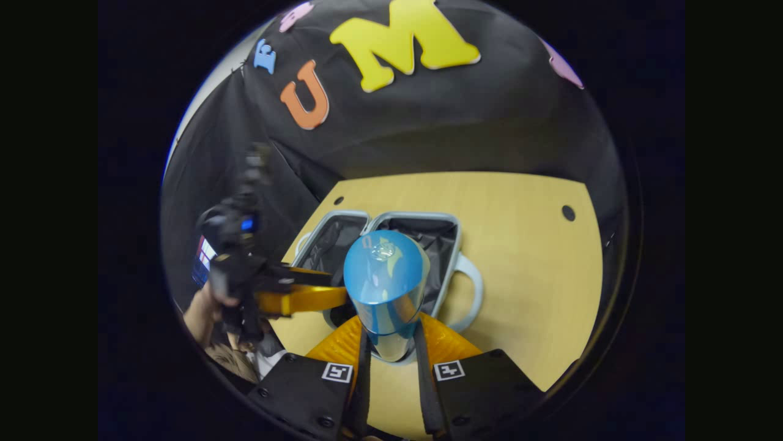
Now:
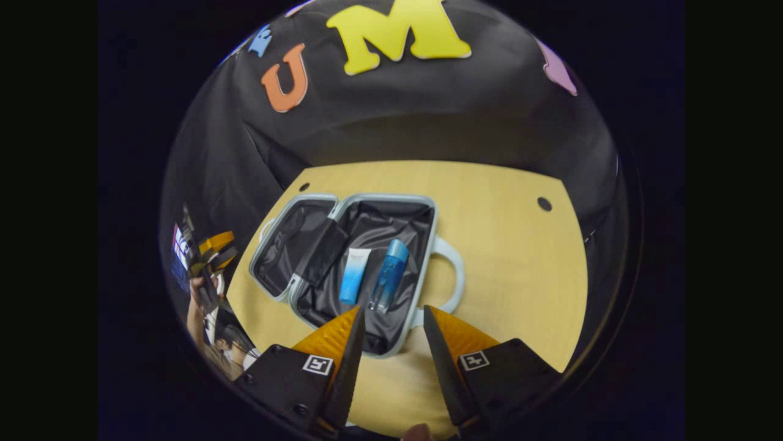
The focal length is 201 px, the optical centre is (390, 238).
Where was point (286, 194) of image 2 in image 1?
[321, 208]
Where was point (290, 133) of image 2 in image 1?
[319, 148]
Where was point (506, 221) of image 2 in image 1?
[530, 232]
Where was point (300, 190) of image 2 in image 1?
[334, 203]
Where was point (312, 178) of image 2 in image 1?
[345, 191]
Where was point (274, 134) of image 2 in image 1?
[303, 149]
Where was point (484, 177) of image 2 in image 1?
[509, 186]
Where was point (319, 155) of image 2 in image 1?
[350, 168]
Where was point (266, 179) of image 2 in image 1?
[300, 192]
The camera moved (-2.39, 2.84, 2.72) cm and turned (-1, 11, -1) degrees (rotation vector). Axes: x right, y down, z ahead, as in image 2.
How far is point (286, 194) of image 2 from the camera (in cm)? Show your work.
In image 1: (321, 208)
Lens distortion: too large to triangulate
Depth by eye ≈ 69.5 cm
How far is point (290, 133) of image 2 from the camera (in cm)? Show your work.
In image 1: (319, 148)
Lens distortion: too large to triangulate
Depth by eye ≈ 55.3 cm
